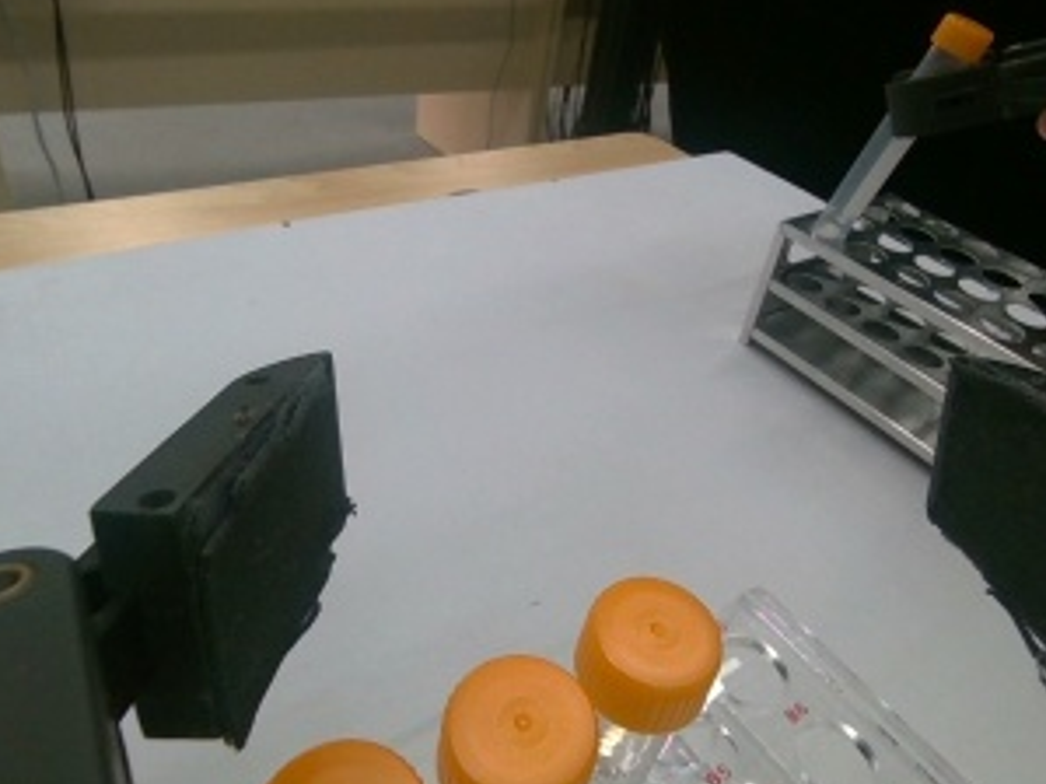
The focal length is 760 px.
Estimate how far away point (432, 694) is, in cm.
22.8
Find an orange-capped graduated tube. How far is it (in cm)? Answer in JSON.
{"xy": [351, 771], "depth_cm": 9.2}
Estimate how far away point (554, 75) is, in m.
1.88
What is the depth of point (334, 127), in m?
2.38
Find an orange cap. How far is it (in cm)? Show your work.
Pixel: (648, 649)
Endpoints: (617, 724), (678, 586)
Apparent size = sqrt((678 - 617)**2 + (724 - 586)**2) = 151 px
True size ~ 2.2 cm
Depth = focal length * true size / apparent size = 760 * 2.2 / 151 = 11.1 cm
